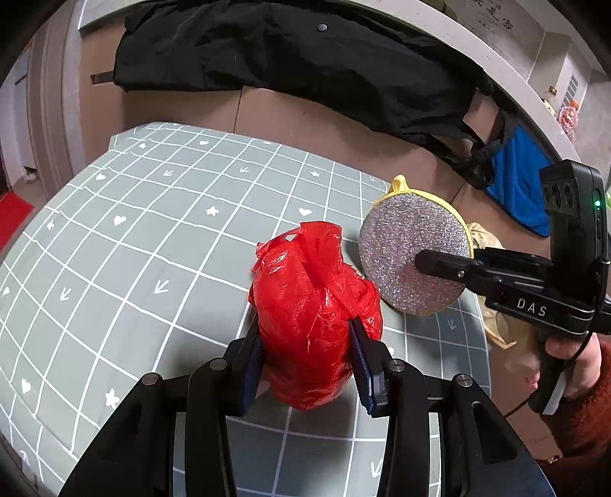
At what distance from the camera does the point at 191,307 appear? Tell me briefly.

Estimated at 16.1 centimeters.

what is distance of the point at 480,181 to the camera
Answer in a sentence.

Its depth is about 31.7 centimeters.

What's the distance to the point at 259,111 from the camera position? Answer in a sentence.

I'd say 34.0 centimeters.

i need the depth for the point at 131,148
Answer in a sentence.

I'd estimate 26.8 centimeters.

